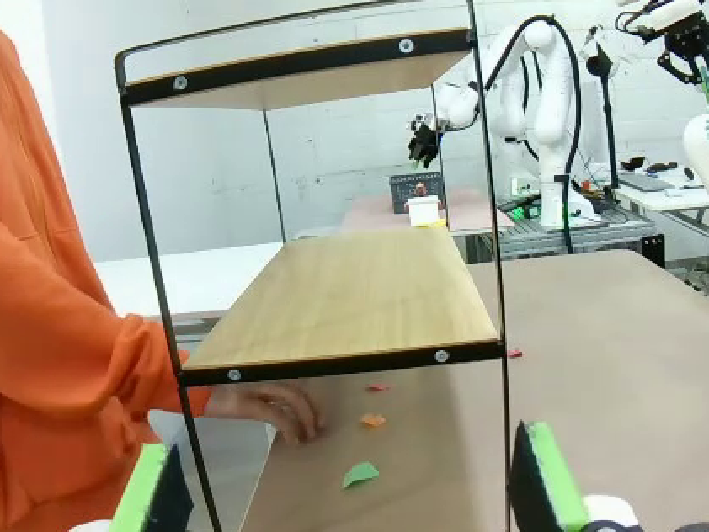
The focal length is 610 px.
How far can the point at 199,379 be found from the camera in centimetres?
36.8

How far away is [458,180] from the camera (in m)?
3.250

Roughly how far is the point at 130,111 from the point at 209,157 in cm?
327.9

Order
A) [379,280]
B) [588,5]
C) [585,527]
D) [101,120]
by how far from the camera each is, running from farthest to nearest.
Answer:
[588,5], [101,120], [379,280], [585,527]

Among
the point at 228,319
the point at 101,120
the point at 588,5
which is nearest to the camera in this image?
the point at 228,319

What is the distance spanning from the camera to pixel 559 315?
826 mm

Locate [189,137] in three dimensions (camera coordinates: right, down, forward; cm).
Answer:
(-89.6, -71.2, 319.4)

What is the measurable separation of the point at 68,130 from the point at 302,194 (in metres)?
1.863

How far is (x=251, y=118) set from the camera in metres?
3.567

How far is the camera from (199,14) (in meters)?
3.407

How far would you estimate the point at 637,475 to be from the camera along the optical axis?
0.441m

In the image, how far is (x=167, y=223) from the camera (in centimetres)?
279.9

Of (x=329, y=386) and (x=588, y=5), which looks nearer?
(x=329, y=386)

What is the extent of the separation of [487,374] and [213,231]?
294.7cm

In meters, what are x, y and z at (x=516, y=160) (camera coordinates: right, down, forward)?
(0.800, -0.519, 2.903)

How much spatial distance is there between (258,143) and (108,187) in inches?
58.78

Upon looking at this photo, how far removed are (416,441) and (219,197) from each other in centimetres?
328.8

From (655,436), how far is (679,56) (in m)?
0.556

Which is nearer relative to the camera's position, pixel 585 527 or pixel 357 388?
pixel 585 527

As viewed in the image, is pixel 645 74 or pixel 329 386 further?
pixel 645 74

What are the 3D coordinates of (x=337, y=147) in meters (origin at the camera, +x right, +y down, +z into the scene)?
(-0.096, -0.713, 3.597)

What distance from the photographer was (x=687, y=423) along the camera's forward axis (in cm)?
49.6

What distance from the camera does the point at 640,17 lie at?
0.736m
